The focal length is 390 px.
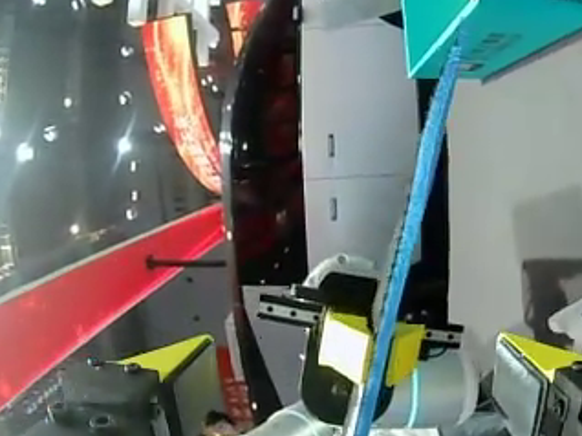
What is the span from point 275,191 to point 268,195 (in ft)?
0.188

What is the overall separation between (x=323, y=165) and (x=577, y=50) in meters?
2.248

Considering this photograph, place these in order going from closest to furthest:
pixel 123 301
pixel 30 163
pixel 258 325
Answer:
pixel 258 325 → pixel 30 163 → pixel 123 301

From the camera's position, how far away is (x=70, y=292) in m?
4.655

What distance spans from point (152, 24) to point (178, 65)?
0.945m

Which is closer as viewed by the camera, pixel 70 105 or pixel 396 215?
pixel 396 215

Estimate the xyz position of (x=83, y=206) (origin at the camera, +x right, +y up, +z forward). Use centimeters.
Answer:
(-304.0, 14.3, 508.2)

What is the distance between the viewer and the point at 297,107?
2.576 metres

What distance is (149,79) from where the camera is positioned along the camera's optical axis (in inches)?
236.54

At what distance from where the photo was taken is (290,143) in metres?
2.618

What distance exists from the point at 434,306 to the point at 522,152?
2173mm

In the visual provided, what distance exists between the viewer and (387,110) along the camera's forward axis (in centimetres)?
245.4

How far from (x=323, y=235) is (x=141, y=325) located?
15.899ft

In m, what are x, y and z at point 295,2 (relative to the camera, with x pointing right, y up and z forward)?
(-0.016, 1.510, 2.454)

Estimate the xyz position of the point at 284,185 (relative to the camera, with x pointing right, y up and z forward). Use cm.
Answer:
(-4.6, 21.9, 266.2)

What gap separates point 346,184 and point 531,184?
2.087m

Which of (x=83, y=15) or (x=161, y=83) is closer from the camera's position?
(x=83, y=15)

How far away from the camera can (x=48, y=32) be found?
413.5 centimetres

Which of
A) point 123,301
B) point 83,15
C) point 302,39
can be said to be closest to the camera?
point 302,39

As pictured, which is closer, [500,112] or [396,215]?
[500,112]

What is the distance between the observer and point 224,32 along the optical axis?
5.760m

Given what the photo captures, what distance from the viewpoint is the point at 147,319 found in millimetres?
6284

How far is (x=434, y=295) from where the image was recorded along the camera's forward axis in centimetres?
245.0
